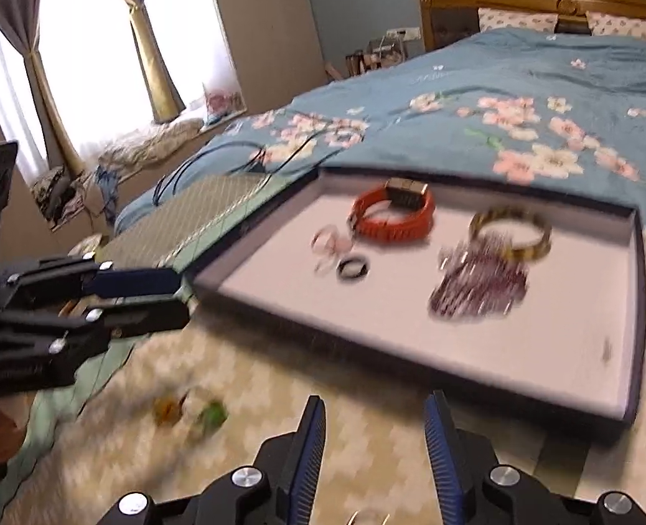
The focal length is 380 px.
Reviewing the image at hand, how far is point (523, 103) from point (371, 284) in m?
0.687

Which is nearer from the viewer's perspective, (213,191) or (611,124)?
(213,191)

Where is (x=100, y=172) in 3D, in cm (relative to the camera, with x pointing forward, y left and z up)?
(191.2, 129.7, 55.2)

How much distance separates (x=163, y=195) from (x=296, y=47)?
215.1 cm

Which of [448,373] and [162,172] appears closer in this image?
[448,373]

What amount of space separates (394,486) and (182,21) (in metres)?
2.909

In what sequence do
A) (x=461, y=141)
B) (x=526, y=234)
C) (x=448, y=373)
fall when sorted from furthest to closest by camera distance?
(x=461, y=141) → (x=526, y=234) → (x=448, y=373)

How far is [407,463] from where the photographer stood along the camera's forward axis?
15.2 centimetres

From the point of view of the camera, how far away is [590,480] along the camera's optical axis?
4.52 inches

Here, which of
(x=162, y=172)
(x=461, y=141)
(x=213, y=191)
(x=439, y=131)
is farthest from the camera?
(x=162, y=172)

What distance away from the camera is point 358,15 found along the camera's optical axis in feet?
7.738

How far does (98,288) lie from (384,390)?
0.176 meters

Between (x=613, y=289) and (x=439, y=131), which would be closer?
(x=613, y=289)

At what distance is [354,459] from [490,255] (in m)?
0.150

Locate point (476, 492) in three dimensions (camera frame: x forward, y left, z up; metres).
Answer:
(0.067, -0.033, -0.050)

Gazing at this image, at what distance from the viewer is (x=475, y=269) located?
8.85 inches

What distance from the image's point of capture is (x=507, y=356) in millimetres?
182

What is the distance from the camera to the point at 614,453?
11.9 centimetres

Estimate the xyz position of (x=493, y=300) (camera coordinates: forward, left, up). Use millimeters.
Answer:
(212, -101, -21)

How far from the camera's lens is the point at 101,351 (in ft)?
0.512

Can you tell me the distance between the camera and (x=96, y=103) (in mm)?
2024

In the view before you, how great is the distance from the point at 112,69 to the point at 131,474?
266.8 centimetres

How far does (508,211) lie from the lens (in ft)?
0.913
